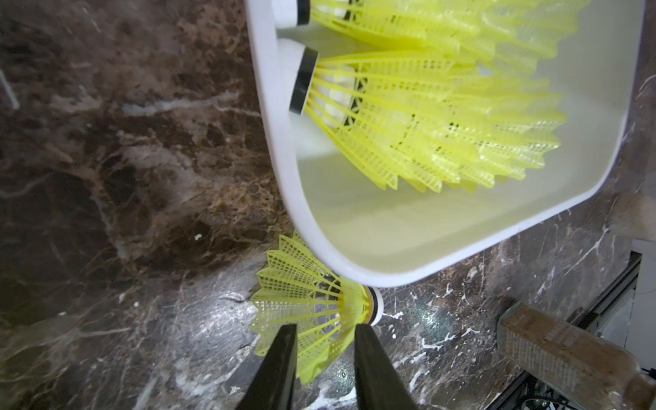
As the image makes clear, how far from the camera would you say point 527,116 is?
118mm

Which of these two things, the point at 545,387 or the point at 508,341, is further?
the point at 545,387

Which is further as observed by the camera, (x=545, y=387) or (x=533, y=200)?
(x=545, y=387)

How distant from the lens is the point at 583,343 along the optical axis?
21.1 cm

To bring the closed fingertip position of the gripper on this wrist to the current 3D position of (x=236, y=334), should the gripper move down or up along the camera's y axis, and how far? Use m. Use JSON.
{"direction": "down", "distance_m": 0.019}

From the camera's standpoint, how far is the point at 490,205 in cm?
13.2

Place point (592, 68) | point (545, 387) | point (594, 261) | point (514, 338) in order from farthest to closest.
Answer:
1. point (594, 261)
2. point (545, 387)
3. point (514, 338)
4. point (592, 68)

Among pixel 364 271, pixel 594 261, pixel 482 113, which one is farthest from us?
pixel 594 261

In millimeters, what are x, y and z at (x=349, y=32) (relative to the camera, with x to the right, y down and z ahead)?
(12, -77, 110)

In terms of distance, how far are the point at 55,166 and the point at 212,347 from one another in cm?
10.5

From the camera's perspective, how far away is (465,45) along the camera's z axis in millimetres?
116

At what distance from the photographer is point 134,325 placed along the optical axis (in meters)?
0.109

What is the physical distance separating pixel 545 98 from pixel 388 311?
16.0 cm

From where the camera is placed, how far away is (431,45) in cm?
11.0

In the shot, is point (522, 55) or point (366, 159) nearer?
point (366, 159)

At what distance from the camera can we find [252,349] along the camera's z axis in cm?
13.7

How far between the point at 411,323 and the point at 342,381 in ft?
0.234

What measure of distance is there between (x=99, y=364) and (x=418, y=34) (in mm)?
205

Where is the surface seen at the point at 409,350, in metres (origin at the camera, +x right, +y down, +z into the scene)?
(0.074, 0.119, 0.199)

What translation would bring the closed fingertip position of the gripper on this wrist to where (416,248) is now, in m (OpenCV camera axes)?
(0.040, -0.032, 0.006)

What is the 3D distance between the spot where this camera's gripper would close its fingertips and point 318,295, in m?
0.041

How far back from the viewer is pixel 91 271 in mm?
99

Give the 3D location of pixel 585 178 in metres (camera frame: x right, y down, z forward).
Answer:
(0.181, -0.017, 0.159)

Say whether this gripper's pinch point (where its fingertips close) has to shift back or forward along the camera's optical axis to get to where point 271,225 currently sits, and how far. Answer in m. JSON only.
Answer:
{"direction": "forward", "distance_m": 0.035}

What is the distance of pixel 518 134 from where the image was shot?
4.65 inches

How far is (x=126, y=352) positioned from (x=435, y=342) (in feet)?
0.756

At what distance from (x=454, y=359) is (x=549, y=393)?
0.742 feet
